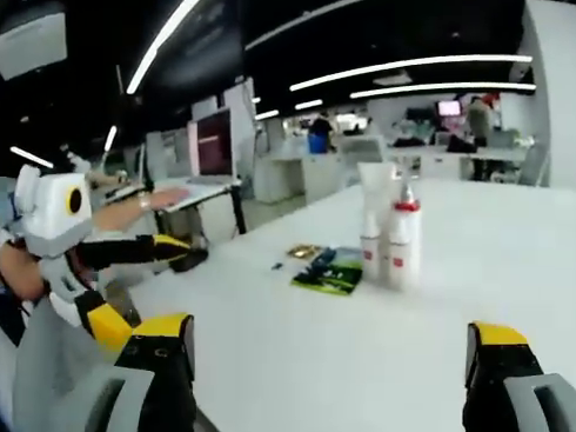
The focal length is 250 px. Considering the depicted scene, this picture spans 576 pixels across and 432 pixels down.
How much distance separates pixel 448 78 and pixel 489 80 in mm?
889

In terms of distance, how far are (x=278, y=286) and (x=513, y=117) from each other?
5.34m

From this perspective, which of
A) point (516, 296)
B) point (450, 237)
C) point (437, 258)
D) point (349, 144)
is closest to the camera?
point (516, 296)

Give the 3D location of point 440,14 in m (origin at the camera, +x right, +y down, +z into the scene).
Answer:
(1.963, -2.811, 2.098)

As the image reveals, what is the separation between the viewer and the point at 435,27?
245.0 cm

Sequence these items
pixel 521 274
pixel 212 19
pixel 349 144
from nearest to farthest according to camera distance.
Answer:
pixel 521 274, pixel 212 19, pixel 349 144

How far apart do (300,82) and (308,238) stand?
497.1cm

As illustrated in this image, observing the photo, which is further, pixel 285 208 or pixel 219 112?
pixel 285 208

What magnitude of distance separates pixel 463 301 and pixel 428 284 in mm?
69

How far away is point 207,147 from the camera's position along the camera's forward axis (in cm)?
83.4

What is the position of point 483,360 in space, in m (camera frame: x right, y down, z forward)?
(0.065, 0.053, 0.056)

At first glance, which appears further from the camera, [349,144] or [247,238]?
[349,144]

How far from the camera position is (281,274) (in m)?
0.45

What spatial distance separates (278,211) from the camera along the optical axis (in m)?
3.35

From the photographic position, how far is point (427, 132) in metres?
4.28

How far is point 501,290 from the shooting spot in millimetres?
256

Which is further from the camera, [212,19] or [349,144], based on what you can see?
[349,144]

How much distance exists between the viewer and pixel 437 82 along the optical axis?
3.81 metres

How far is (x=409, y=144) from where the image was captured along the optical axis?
9.461 feet

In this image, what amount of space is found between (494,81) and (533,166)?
3520 millimetres

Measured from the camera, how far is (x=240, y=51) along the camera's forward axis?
0.55 m

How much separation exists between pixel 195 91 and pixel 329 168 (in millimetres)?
2231

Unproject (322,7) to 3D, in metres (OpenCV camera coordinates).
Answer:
(0.306, -2.525, 2.228)
